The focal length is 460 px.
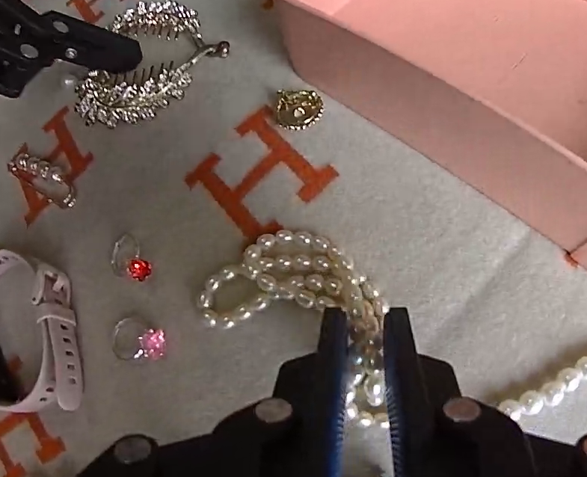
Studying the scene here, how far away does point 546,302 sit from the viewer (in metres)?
0.131

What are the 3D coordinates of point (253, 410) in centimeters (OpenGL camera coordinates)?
(-0.8, -3.3, -8.3)

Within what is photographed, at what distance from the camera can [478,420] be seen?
0.243ft

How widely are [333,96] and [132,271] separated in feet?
0.324

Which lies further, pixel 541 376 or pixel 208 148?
pixel 208 148

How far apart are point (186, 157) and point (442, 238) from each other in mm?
101

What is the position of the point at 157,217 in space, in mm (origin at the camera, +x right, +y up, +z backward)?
(-52, 7, -169)

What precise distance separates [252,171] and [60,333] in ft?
0.308

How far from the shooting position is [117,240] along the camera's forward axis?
6.69 inches

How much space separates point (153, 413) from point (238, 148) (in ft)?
0.334

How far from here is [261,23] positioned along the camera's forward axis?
0.193 metres

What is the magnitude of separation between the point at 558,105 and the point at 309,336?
0.128 metres

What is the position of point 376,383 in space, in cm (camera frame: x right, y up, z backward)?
(2.3, -4.2, -12.7)

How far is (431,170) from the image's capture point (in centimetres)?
15.4

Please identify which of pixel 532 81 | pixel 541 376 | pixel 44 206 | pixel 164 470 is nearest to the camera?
pixel 164 470

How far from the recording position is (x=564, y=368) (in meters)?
0.123

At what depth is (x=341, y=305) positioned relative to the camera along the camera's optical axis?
0.140 m

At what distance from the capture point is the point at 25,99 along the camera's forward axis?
0.211m

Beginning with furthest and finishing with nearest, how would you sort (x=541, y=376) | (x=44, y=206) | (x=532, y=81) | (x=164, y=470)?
(x=44, y=206), (x=532, y=81), (x=541, y=376), (x=164, y=470)

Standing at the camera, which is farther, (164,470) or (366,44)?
(366,44)

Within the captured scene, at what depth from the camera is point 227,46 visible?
18.8cm

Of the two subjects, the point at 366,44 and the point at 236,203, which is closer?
the point at 366,44

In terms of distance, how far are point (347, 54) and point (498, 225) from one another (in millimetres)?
76
